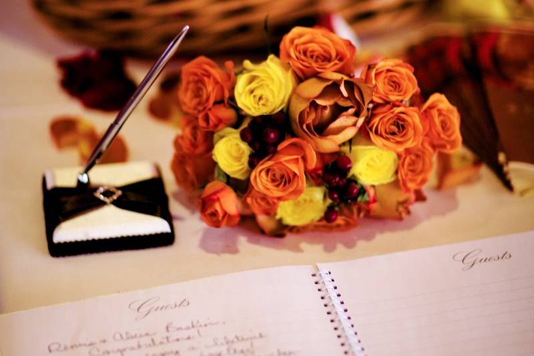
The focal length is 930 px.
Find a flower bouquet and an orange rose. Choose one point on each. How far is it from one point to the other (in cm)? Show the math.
Flower bouquet: pixel (307, 137), depth ≈ 64.7 cm
Orange rose: pixel (329, 109), depth ≈ 64.6 cm
Difference across the image ≈ 2.4 cm
Depth difference = 64.7 − 64.6 = 0.1 cm
Distance = √(difference across the image² + depth difference²) = √(2.4² + 0.1²) = 2.4 cm
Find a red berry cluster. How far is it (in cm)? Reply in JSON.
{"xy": [339, 186], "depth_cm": 66.6}
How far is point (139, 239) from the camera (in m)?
0.681
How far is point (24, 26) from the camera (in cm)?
95.6
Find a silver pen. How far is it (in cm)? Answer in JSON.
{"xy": [129, 107], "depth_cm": 65.8}
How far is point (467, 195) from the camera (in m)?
0.760
